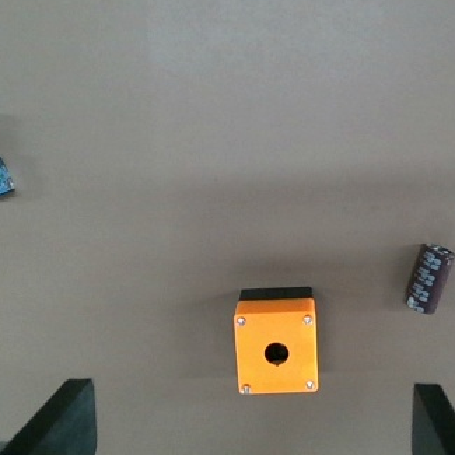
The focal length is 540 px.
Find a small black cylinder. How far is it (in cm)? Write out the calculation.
Location: (430, 276)
Edge pixels: (416, 309), (440, 245)
Span in pixels = sqrt((440 - 416)**2 + (309 - 245)**2) = 68 px
Actual span ~ 6.5 cm
Distance from the camera = focal length * actual span / span in pixels = 540 * 6.5 / 68 = 51.6 cm
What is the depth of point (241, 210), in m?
0.52
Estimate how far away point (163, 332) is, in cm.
54.8
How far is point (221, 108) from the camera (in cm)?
50.2
